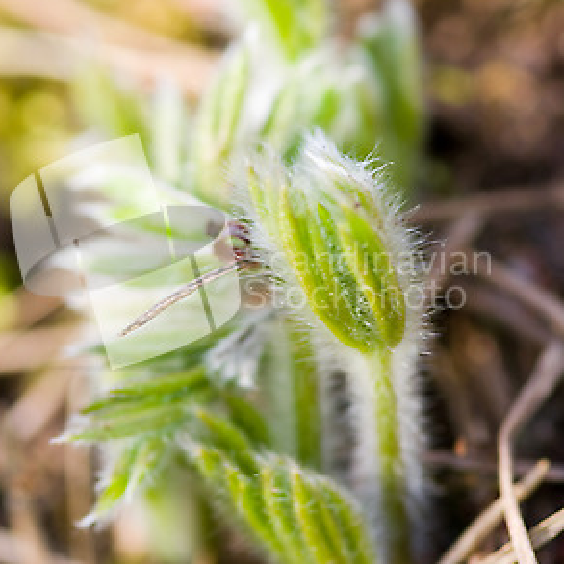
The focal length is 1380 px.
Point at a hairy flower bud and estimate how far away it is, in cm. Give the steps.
Position in the image: (333, 243)
Endpoints: (293, 164), (387, 347)
Size in pixels = √((387 - 293)² + (347 - 164)²) = 206 px
True size ≈ 1.6 cm
Depth = focal length · true size / size in pixels = 1380 · 1.6 / 206 = 10.7 cm
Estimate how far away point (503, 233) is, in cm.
16.0
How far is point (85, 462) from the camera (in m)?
0.152
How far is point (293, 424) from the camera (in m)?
0.129
